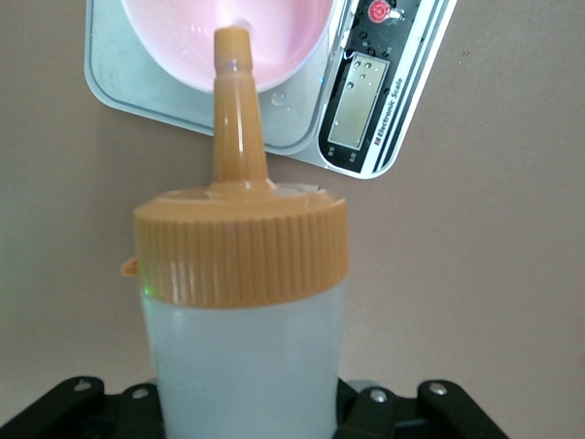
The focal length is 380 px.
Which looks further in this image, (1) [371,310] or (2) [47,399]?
(1) [371,310]

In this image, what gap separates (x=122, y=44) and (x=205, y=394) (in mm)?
216

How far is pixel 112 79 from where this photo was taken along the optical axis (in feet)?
0.749

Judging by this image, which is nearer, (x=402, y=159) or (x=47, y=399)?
(x=47, y=399)

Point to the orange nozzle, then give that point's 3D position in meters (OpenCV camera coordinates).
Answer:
(236, 105), at (-0.023, -0.047, 0.155)

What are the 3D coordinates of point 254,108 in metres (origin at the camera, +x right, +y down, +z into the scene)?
(-0.016, -0.046, 0.157)

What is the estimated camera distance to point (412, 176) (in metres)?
0.261

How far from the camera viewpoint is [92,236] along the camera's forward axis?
0.313 meters

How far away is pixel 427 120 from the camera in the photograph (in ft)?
0.811

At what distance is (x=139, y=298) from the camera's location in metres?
0.331

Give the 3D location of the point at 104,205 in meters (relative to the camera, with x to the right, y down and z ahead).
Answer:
(-0.151, -0.011, 0.301)

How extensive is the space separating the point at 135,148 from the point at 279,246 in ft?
0.798

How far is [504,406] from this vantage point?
0.322 metres

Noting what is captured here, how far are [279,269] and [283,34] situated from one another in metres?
0.168

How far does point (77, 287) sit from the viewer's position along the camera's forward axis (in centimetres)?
33.5

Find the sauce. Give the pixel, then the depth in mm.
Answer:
(242, 327), 72 mm

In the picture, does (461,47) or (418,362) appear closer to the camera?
(461,47)

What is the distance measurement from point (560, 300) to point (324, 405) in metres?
0.265

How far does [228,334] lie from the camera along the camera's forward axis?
72mm
